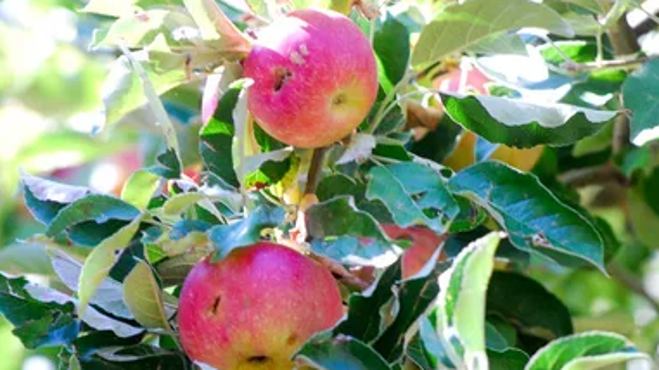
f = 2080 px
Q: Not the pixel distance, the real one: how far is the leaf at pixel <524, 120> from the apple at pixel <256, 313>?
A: Around 0.165 meters
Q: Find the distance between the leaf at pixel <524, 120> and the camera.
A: Around 0.973 meters
